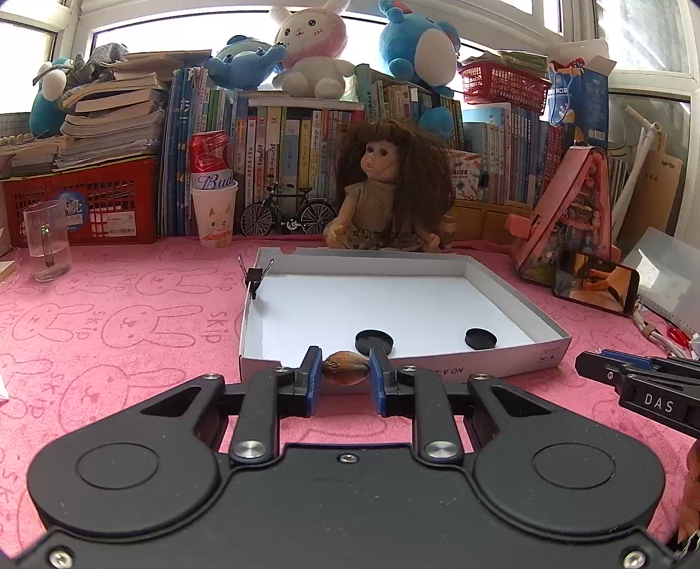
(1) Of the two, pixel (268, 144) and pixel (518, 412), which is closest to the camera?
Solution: pixel (518, 412)
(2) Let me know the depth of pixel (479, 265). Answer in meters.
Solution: 0.441 m
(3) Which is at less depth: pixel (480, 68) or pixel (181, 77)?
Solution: pixel (181, 77)
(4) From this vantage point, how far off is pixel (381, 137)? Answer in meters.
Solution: 0.463 m
